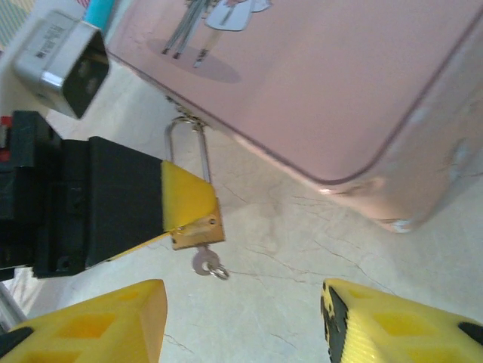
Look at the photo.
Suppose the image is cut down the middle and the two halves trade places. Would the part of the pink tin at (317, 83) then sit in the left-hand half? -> yes
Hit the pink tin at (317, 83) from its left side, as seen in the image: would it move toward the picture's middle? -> no
